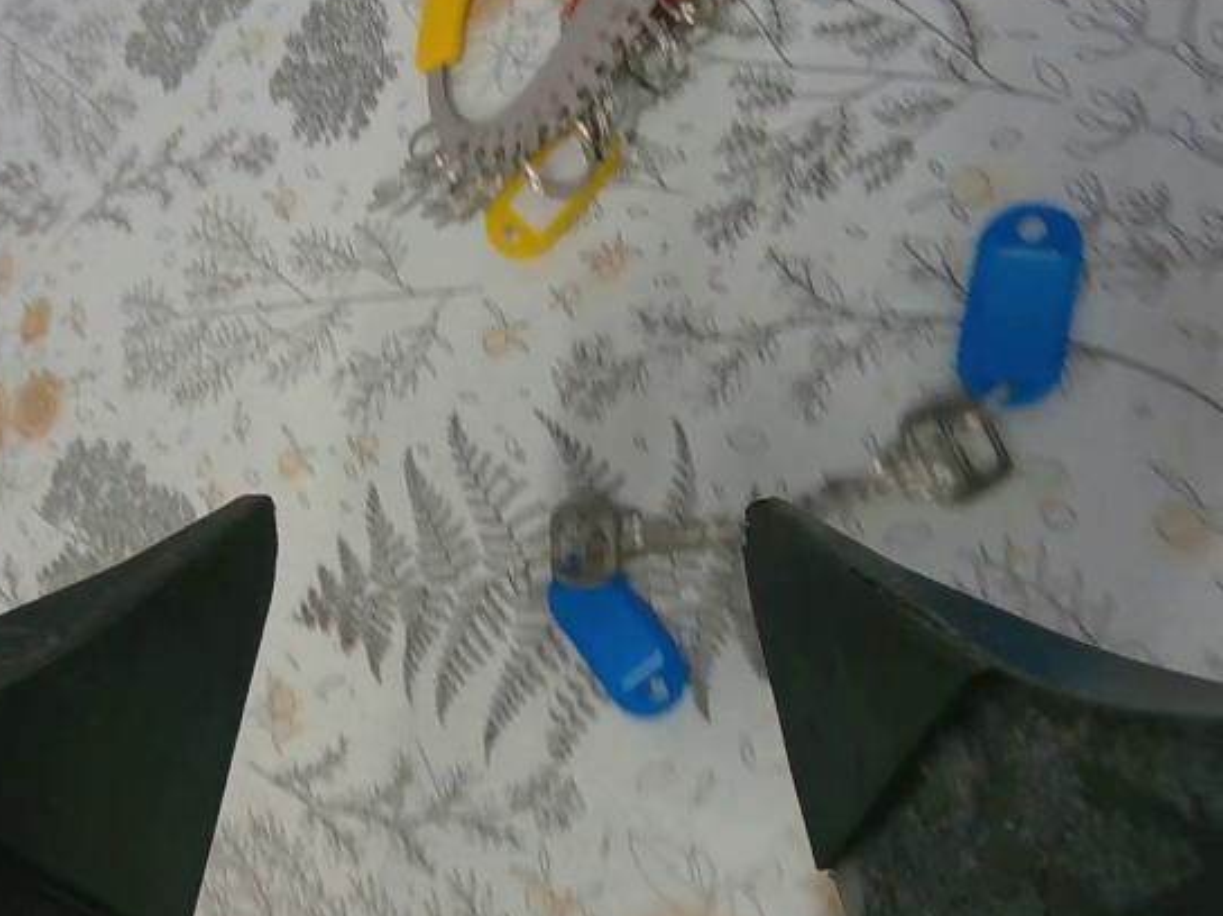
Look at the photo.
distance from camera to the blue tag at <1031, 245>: 202 millimeters
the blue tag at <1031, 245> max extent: 47 millimeters
